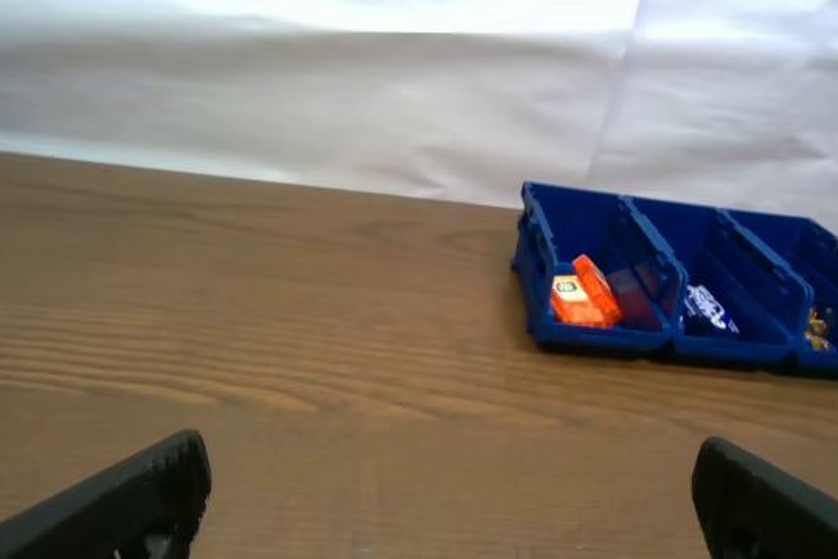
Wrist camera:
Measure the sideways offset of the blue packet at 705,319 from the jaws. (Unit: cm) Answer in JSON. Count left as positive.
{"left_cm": -19.4}

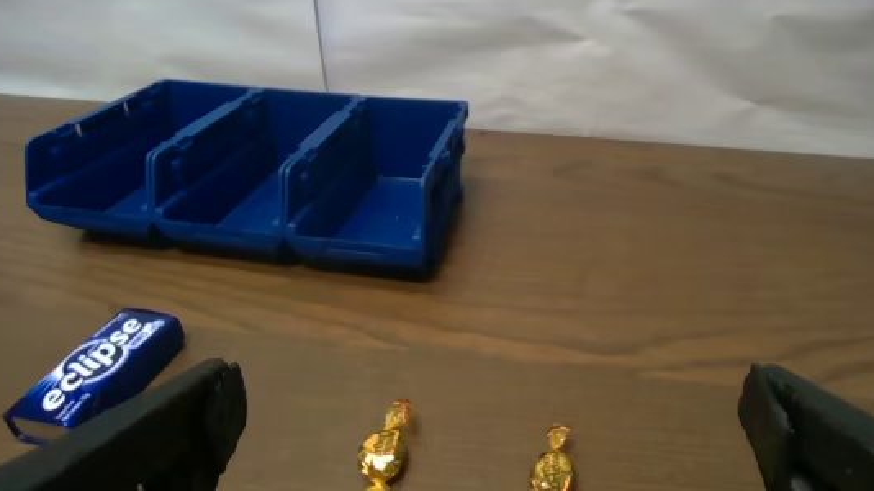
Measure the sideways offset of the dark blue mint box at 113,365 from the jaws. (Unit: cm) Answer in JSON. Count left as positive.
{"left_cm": 20.5}

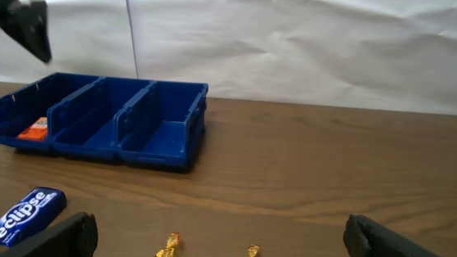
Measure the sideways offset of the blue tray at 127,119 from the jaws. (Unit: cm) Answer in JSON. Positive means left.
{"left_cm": 14.1}

